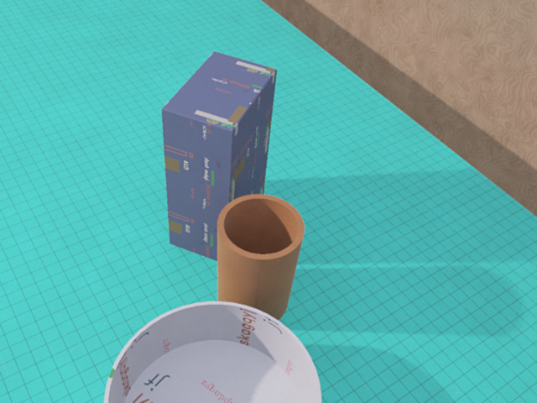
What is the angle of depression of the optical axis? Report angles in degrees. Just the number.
45
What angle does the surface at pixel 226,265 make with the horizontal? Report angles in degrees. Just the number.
89
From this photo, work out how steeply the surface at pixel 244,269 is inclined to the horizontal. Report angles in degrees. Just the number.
89
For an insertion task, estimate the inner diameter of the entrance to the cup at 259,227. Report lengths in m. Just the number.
0.050
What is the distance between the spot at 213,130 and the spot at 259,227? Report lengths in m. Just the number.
0.088
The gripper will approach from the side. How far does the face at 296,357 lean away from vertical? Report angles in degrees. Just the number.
1
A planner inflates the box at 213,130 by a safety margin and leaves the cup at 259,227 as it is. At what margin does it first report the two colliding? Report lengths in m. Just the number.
0.009
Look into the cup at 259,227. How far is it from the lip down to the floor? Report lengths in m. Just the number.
0.079
